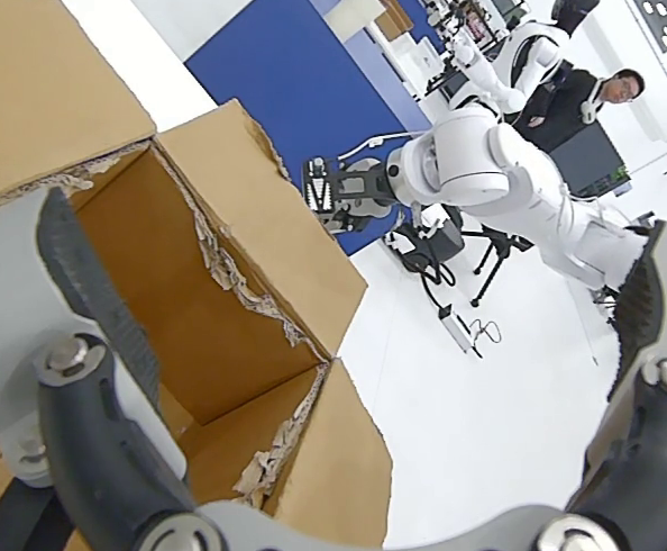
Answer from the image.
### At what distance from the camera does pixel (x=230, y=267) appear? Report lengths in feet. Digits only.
1.4

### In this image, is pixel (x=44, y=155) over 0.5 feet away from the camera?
yes

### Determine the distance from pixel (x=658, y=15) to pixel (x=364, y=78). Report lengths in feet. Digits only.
21.2

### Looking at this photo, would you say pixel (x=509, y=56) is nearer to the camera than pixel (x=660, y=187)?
yes

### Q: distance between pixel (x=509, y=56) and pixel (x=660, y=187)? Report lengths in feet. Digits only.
15.4

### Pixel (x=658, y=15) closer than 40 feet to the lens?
yes

